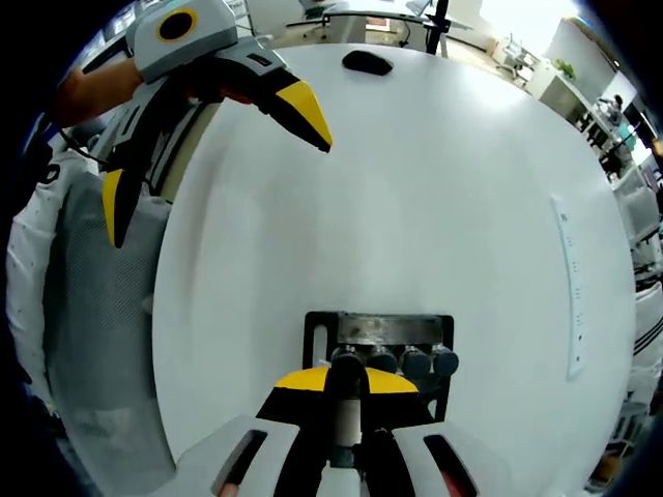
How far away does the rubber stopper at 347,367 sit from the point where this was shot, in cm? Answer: around 11.9 cm
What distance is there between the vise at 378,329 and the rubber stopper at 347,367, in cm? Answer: around 3.9 cm
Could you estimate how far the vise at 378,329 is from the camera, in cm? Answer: around 14.8 cm
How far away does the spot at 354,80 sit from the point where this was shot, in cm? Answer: around 28.1 cm
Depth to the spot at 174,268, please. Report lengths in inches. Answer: around 8.1 in
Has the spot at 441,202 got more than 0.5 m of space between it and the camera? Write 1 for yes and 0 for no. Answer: 0
